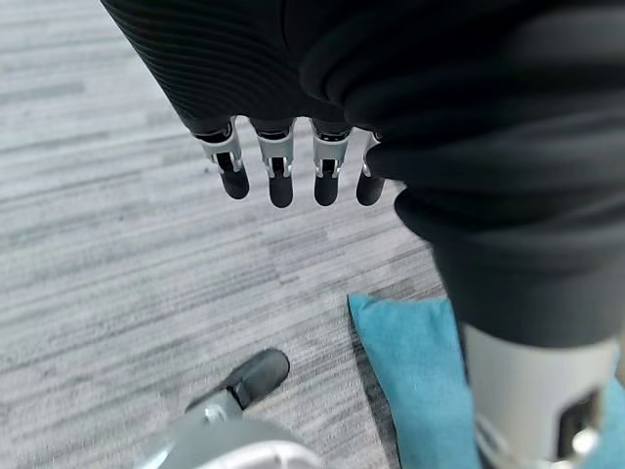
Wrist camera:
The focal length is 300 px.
[request] Find the distance between the spot at pixel (294, 207) and the camera. (in cm)
[reply] 64.7 cm
[request] Hey, which is nearer the camera, the spot at pixel (283, 308) or the spot at pixel (234, 76)?
[reply] the spot at pixel (234, 76)
[request] how far away is the spot at pixel (363, 125) from the camera in this shot
(in cm)
[reply] 7.1 cm
[request] For this image, determine the depth of the spot at pixel (208, 230). (in cm)
[reply] 59.3 cm
[request] How far apart are the spot at pixel (208, 230) and the spot at pixel (234, 76) in real space, point to point? (in cm)
[reply] 54.6 cm
[request] Quick one: depth of the spot at pixel (374, 373)? (in cm)
[reply] 58.0 cm
